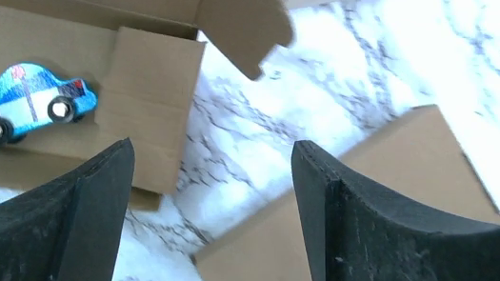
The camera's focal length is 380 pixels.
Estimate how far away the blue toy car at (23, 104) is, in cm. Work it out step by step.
Physical span: about 4.0 cm
Endpoints: (10, 67), (32, 129)
Apparent span = sqrt((32 - 10)^2 + (129 - 67)^2) = 66 px
Depth = focal length * physical span / apparent span = 380 * 4.0 / 66 = 23.0 cm
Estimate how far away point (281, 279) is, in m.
0.230
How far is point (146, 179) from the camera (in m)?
0.207
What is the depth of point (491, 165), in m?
0.305
